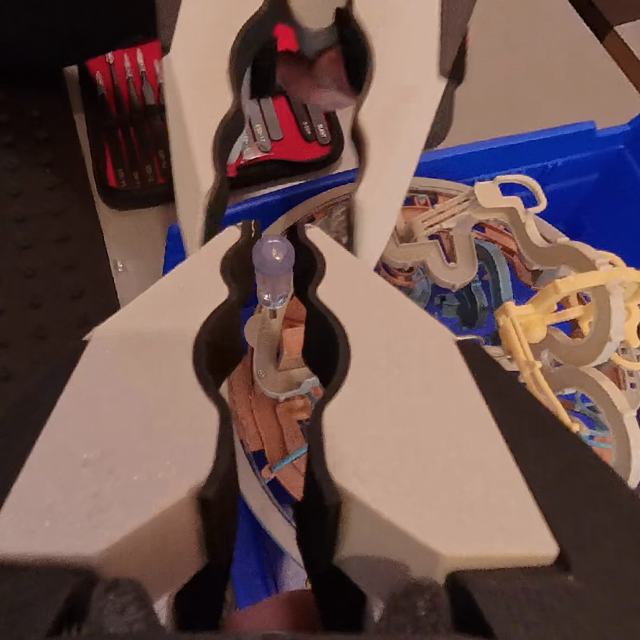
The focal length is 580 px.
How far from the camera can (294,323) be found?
10.70 inches

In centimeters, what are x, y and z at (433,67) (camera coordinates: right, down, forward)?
(3.1, -7.2, 16.1)

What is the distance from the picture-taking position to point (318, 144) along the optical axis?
42.6 cm

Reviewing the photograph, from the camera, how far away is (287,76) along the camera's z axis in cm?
22.9

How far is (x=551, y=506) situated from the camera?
0.07 metres

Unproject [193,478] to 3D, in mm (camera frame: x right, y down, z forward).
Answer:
(-16, 19, 71)

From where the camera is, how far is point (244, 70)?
6.83 inches

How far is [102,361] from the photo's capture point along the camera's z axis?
3.45 inches

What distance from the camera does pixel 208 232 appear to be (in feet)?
0.54

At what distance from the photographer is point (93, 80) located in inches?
16.86

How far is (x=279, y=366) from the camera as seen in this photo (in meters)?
0.25
